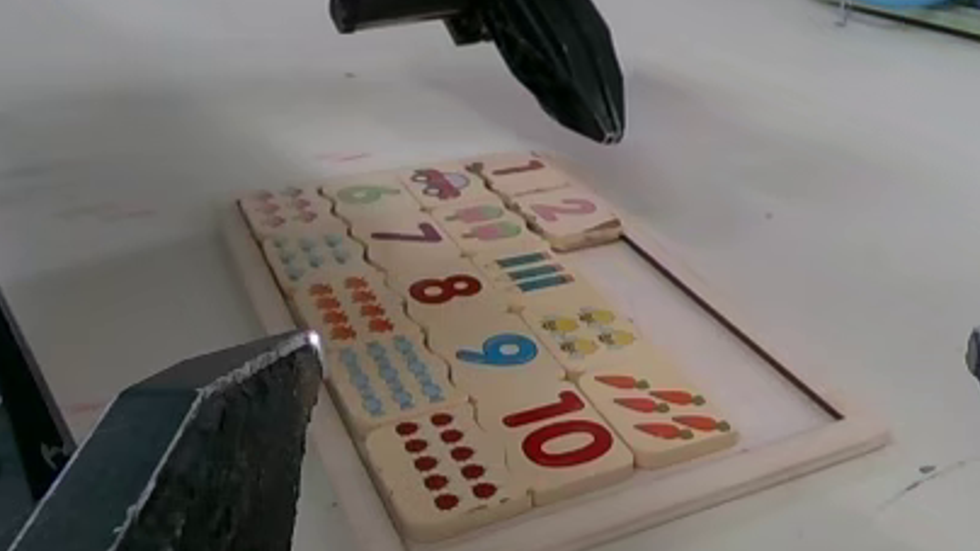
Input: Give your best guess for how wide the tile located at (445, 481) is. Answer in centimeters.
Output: Around 2.8 centimeters, I'd say.
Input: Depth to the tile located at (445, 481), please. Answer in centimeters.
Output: Its depth is about 20.6 centimeters.
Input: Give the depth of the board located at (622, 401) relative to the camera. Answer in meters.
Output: It's roughly 0.234 meters from the lens.
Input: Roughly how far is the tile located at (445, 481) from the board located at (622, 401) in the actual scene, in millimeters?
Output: Roughly 51 millimeters in a straight line.
